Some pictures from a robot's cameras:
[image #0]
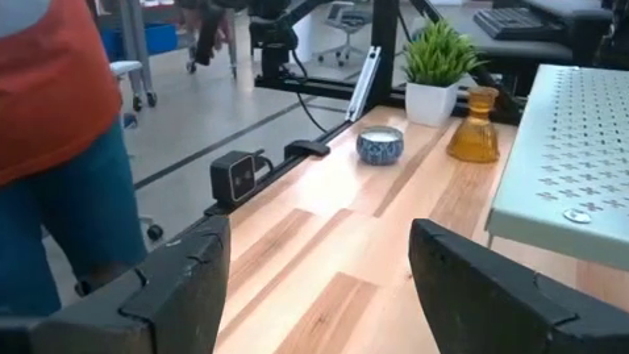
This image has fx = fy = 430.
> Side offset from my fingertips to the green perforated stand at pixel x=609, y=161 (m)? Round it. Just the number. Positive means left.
-0.16
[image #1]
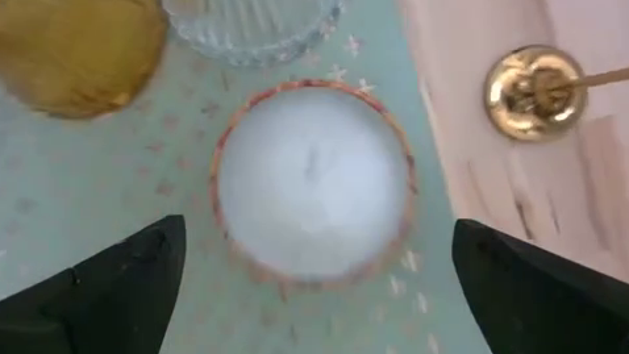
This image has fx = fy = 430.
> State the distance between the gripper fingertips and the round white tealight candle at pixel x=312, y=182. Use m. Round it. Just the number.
0.02
